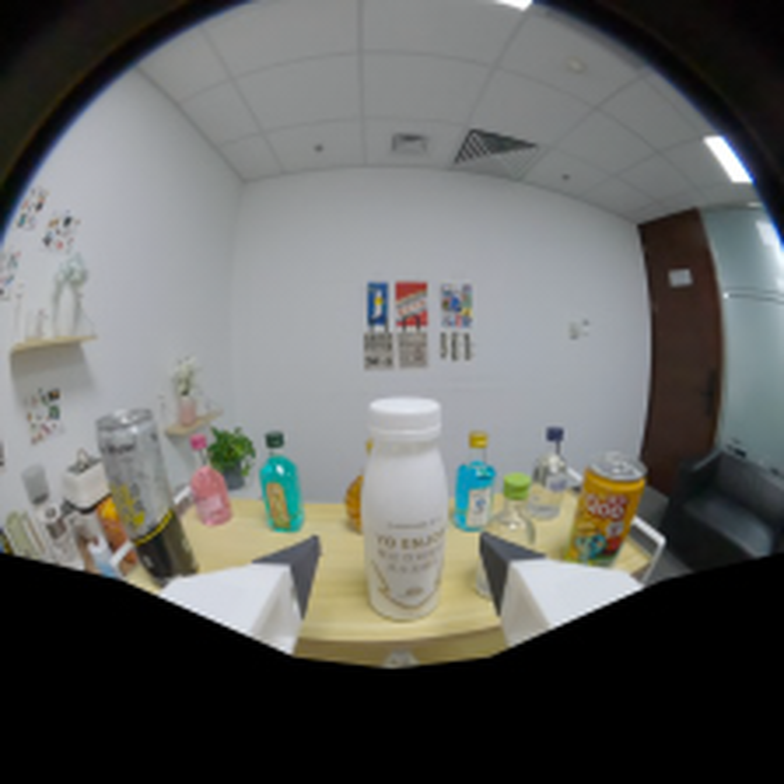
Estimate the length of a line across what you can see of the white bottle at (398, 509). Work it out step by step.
True size ≈ 4.7 cm
Endpoints: (362, 509), (446, 509)
Size in pixels = 446 - 362 = 84 px
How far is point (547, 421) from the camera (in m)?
2.125
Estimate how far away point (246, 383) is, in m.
1.946
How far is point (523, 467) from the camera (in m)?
2.178
